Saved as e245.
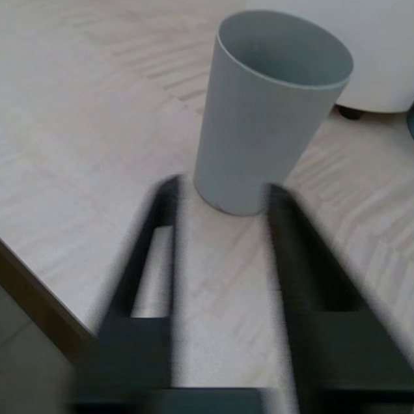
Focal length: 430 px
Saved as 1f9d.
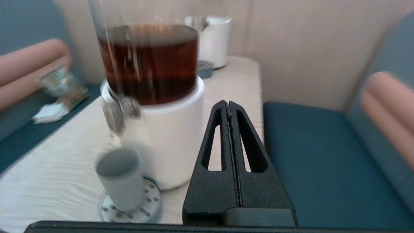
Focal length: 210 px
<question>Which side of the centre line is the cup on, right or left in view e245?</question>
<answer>right</answer>
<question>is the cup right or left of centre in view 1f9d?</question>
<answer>left</answer>
